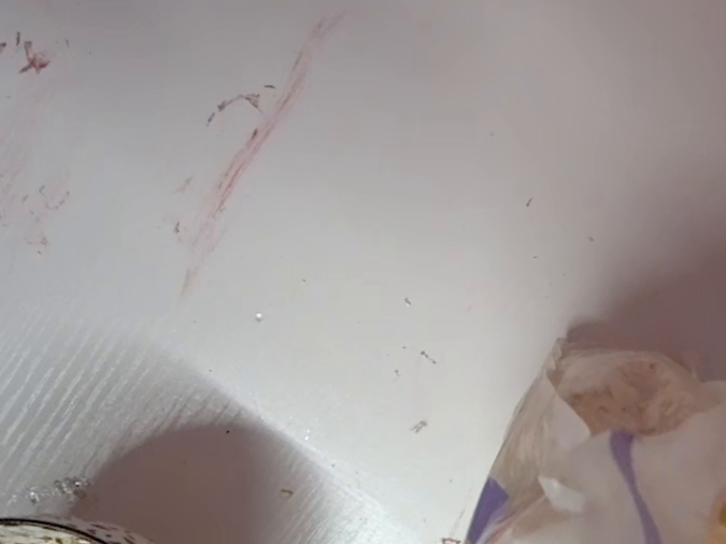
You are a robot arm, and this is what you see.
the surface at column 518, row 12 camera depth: 271 mm
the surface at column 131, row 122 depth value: 307 mm
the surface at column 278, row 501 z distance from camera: 292 mm
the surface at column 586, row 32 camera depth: 264 mm
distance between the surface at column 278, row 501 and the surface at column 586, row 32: 201 mm
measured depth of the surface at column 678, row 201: 254 mm
